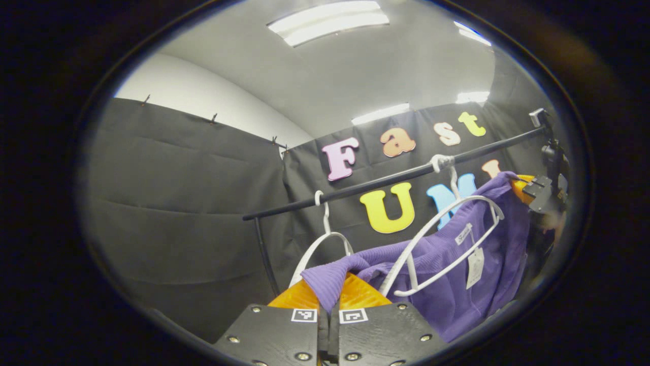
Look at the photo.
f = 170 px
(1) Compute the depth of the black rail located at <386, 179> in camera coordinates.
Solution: 268 millimeters
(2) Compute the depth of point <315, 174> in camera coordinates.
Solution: 1212 millimeters
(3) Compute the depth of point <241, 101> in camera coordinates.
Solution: 1563 millimeters
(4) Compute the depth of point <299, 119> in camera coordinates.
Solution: 2715 millimeters
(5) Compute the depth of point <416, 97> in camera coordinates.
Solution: 2136 millimeters
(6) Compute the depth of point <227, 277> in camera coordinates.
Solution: 588 millimeters
